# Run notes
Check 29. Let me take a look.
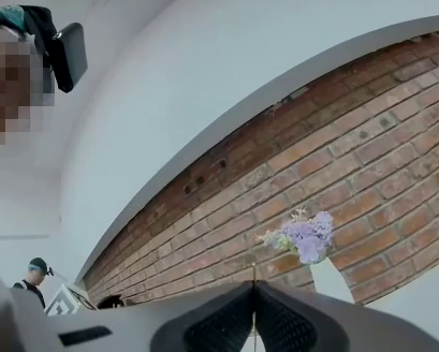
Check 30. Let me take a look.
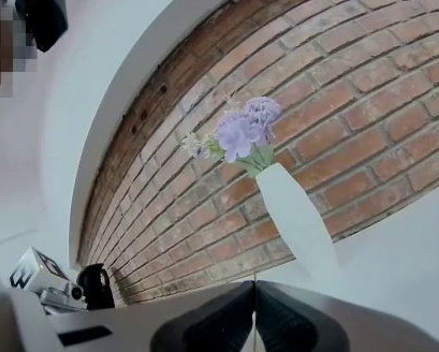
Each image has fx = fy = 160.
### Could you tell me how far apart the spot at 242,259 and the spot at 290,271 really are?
0.153 m

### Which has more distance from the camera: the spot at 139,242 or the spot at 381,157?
the spot at 139,242

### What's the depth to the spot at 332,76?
0.276 m

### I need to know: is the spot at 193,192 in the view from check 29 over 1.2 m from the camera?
no

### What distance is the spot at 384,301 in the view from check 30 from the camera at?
0.091 m

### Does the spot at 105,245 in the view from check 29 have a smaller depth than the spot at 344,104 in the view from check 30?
no

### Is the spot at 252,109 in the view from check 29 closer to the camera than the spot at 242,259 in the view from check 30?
no

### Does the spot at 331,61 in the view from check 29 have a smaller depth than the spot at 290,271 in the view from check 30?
no

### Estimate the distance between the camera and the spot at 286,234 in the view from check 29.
0.316 m

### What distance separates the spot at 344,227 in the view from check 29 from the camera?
0.352 m

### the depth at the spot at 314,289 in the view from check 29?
0.350 m

